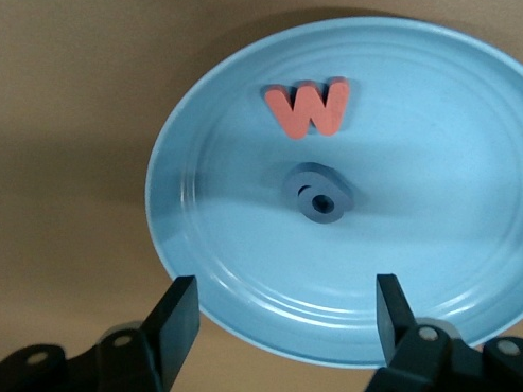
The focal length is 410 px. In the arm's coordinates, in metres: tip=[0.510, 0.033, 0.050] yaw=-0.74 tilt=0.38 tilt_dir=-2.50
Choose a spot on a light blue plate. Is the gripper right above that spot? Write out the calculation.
Light blue plate: pixel (458, 154)
Where the gripper would land: (299, 209)
Error right in the picture ≈ 0.075 m
Error up in the picture ≈ 0.035 m
Picture right, in the arm's axes = (cos(yaw), sin(yaw)) = (cos(-0.74), sin(-0.74)) = (0.738, -0.674)
Picture up, in the arm's axes = (-sin(yaw), cos(yaw)) = (0.674, 0.738)
Move = error right × picture right + error up × picture up = 0.075 × (0.738, -0.674) + 0.035 × (0.674, 0.738) = (0.079, -0.025) m
New position = tip + move = (0.510, 0.033) + (0.079, -0.025) = (0.589, 0.008) m
Length of the move = √(0.079² + (-0.025)²) = 0.083 m
Lined up (within 0.02 m)? 0.083 ≥ 0.02, so no
